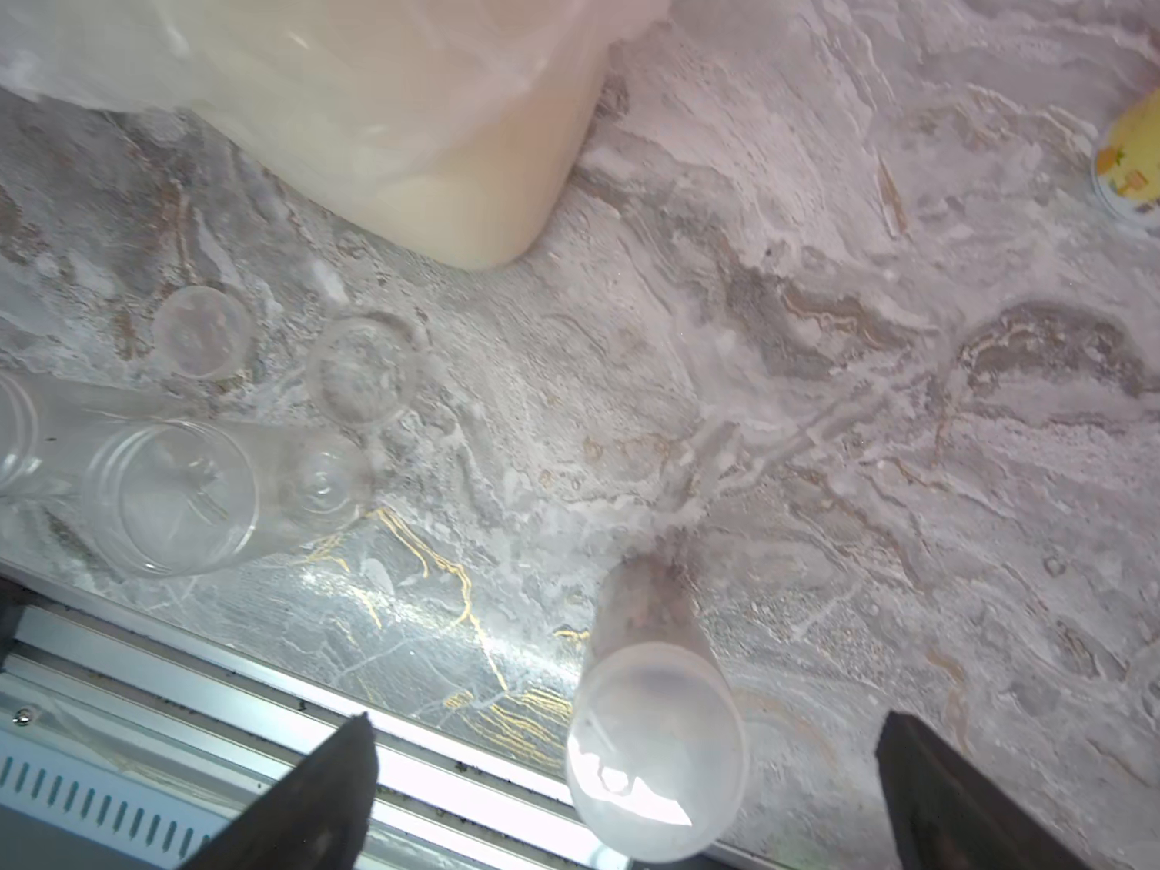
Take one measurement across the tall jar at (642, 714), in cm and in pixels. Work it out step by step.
Real span ≈ 5.2 cm
Endpoints: (565, 745), (727, 680)
Span in the image = √((727 − 565)² + (745 − 680)²) = 175 px
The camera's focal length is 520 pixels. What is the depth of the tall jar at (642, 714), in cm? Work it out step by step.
Distance from the camera = focal length × real span / span in the image = 520 × 5.2 / 175 = 15.5 cm
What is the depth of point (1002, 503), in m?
0.334
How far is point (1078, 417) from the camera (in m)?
0.336
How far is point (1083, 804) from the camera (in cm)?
32.7
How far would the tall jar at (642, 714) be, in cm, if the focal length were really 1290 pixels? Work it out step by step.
Distance from the camera = focal length × real span / span in the image = 1290 × 5.2 / 175 = 38.3 cm
